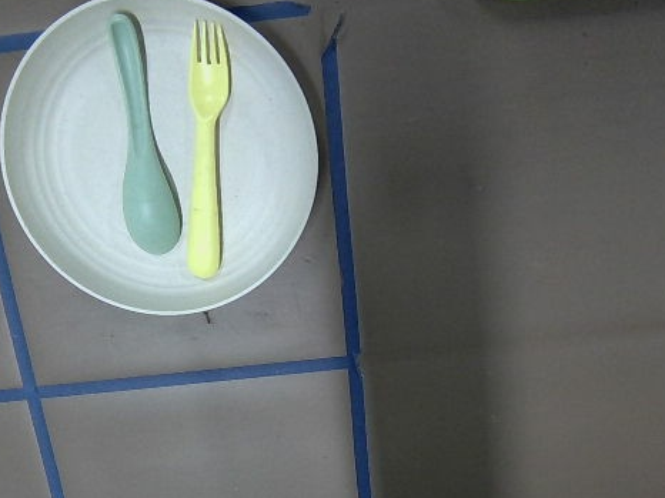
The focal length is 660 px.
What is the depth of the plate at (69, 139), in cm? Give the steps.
True span ≈ 20.1 cm
Edge pixels: (0, 152), (317, 152)
Span in the image = 317 - 0 = 317 px
Depth = focal length × true span / span in the image = 660 × 20.1 / 317 = 41.8 cm
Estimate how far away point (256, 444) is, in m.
0.498
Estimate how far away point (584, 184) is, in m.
0.442
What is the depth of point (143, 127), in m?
0.427
